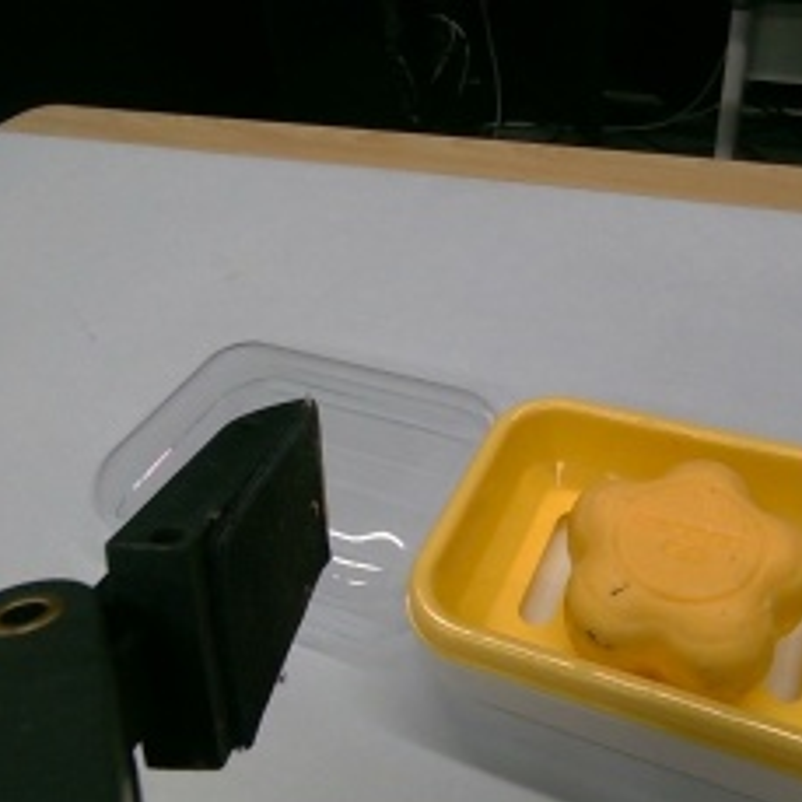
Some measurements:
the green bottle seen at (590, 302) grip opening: Not visible.
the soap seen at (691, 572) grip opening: 6 cm.
